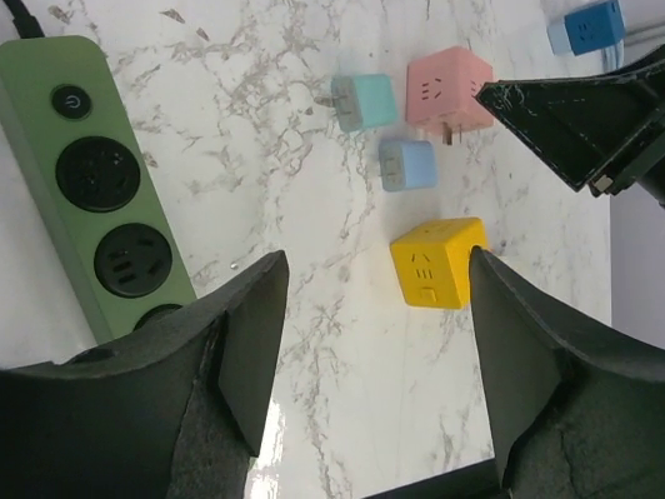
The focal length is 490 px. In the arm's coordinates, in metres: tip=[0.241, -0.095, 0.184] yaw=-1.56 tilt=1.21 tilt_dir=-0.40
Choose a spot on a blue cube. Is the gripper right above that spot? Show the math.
Blue cube: at (406, 160)
Going straight down, the gripper lands at: (170, 269)
Gap right in the picture ≈ 0.191 m
Gap up in the picture ≈ 0.090 m
Picture right, in the arm's axes = (cos(yaw), sin(yaw)) = (cos(-1.56), sin(-1.56)) = (0.011, -1.000)
Picture up, in the arm's axes = (-sin(yaw), cos(yaw)) = (1.000, 0.011)
Move = gap right × picture right + gap up × picture up = 0.191 × (0.011, -1.000) + 0.090 × (1.000, 0.011) = (0.092, -0.190) m
New position = tip + move = (0.241, -0.095) + (0.092, -0.190) = (0.333, -0.285) m
Distance to move = √(0.092² + (-0.190)²) = 0.211 m
Lined up (within 0.02 m)? 0.211 ≥ 0.02, so no
